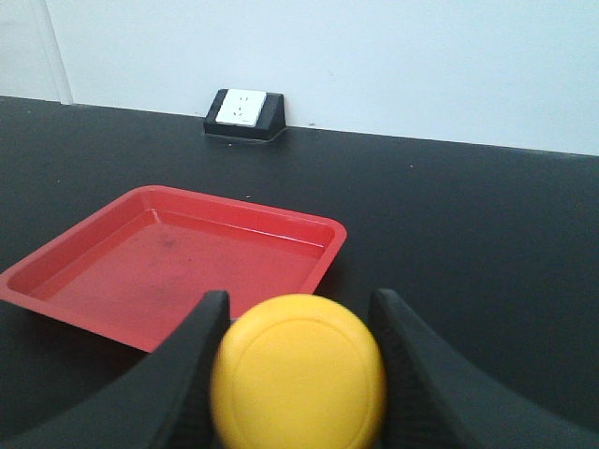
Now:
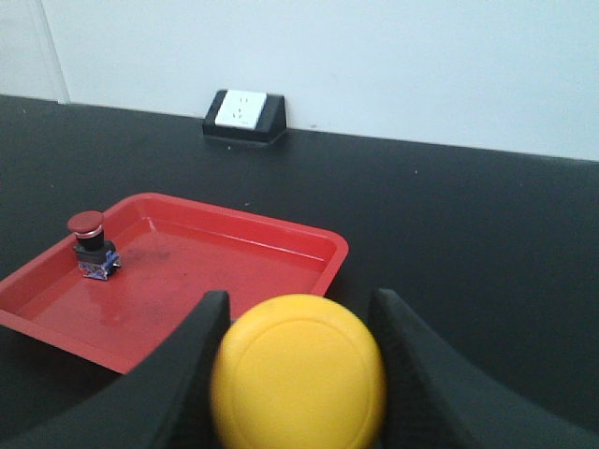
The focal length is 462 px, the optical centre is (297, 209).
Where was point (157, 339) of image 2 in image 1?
[164, 318]
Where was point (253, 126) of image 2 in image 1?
[253, 124]
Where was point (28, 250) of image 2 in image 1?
[37, 239]
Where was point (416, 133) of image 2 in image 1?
[411, 130]
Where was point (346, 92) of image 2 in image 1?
[343, 90]
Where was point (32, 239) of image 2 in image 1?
[40, 230]
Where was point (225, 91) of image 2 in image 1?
[225, 90]
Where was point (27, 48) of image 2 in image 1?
[31, 50]
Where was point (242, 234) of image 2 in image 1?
[244, 223]
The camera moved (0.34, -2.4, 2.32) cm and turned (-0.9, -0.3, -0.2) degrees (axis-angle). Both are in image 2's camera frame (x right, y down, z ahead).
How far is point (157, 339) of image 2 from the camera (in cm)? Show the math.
Match in image 1: (164, 318)
Lens distortion: small
With the camera's turn undone = (164, 318) rotated by (0.9, 0.3, 0.2) degrees = (167, 310)
Shift in y = 310 − 339 = -29 px
Pixels from centre = 310 − 209 = 101 px
Depth = (focal length × move down − pixels from centre × move ahead) / shift = (462 × (-2.4) − 101 × 2.32) / (-29) = (-1108.8 − 234.32) / (-29) = -1343.12 / (-29) = 46.3 cm
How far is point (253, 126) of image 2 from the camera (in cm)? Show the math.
Match in image 1: (253, 124)
Lens distortion: small
With the camera's turn undone = (253, 124) rotated by (0.9, 0.3, 0.2) degrees = (256, 116)
Shift in y = 116 − 126 = -10 px
Pixels from centre = 116 − 209 = -93 px
Depth = (focal length × move down − pixels from centre × move ahead) / shift = (462 × (-2.4) − (-93) × 2.32) / (-10) = (-1108.8 − (-215.76)) / (-10) = -893.04 / (-10) = 89.3 cm
